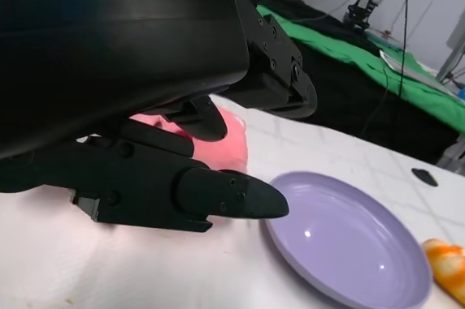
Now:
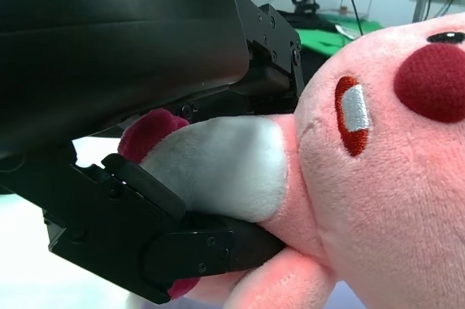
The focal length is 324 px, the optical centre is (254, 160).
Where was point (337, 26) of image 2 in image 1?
[381, 51]
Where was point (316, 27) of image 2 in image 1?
[364, 46]
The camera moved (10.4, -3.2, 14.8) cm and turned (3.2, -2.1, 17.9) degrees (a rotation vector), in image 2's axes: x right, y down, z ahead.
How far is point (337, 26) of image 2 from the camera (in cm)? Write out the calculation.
Match in image 1: (381, 51)
Lens distortion: small
With the camera's turn undone = (381, 51) rotated by (-3.2, 2.1, -17.9) degrees = (355, 34)
Shift in x = 355 - 337 = 18 px
Pixels from centre = 355 - 254 = 101 px
Depth = (focal length * move right - pixels from centre * move ahead) / shift = (324 * 10.4 - 101 * 14.8) / 18 = (3369.6 - 1494.8) / 18 = 1874.8 / 18 = 104.2 cm
